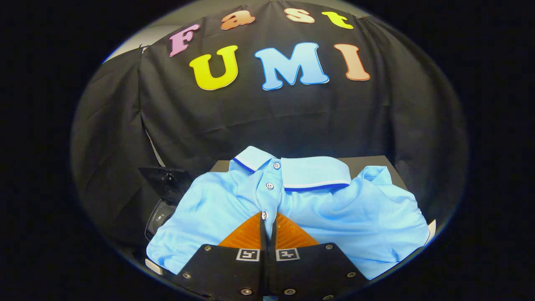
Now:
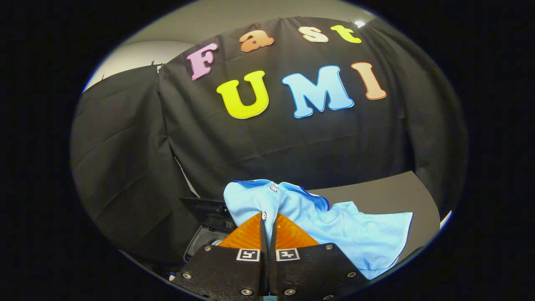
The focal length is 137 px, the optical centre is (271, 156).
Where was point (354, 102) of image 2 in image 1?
[330, 78]
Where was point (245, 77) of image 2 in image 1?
[218, 52]
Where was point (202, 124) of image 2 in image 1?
[173, 97]
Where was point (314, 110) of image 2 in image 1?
[284, 83]
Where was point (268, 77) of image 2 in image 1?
[241, 52]
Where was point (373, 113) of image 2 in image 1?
[353, 94]
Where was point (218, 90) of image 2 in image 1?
[190, 64]
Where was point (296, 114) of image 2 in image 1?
[265, 86]
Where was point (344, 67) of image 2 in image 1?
[325, 46]
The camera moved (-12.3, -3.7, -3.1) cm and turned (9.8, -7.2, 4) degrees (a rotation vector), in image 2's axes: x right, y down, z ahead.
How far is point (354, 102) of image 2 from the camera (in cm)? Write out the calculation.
Match in image 1: (330, 78)
Lens distortion: too large to triangulate
Depth by eye: about 62.6 cm
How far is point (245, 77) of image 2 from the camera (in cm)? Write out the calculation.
Match in image 1: (218, 52)
Lens distortion: too large to triangulate
Depth by eye: about 70.8 cm
